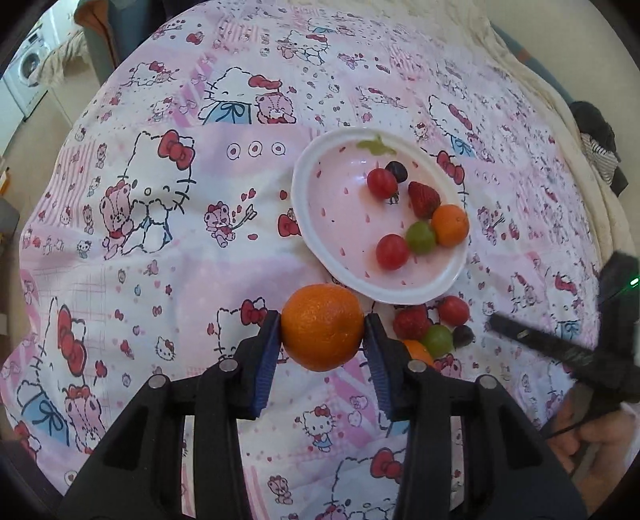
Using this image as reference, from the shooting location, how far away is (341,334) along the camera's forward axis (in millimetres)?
103

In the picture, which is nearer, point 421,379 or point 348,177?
point 421,379

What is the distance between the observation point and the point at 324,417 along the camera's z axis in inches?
6.27

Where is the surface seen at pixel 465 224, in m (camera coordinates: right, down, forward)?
(0.147, -0.033, 0.221)

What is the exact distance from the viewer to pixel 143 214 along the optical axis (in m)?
0.181

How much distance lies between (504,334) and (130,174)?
367 mm

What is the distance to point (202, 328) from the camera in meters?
0.164

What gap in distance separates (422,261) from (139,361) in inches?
11.01

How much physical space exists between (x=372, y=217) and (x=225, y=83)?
0.251m

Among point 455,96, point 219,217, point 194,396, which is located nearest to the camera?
point 194,396

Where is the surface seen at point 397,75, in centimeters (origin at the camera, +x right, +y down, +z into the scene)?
(13.5, -32.4, 34.0)

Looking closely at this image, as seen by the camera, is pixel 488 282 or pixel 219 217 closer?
pixel 219 217

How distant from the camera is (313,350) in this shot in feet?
0.333

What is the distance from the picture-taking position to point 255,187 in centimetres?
21.8

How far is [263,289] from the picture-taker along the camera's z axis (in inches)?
7.29

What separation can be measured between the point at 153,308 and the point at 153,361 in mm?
42

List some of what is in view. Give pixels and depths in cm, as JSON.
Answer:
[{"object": "strawberry", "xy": [423, 199], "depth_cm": 24.5}, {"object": "big orange", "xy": [322, 327], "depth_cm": 10.2}, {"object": "small orange", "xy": [418, 349], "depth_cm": 17.7}, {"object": "white plate", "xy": [307, 224], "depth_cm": 20.5}]

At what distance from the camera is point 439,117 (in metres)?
0.319
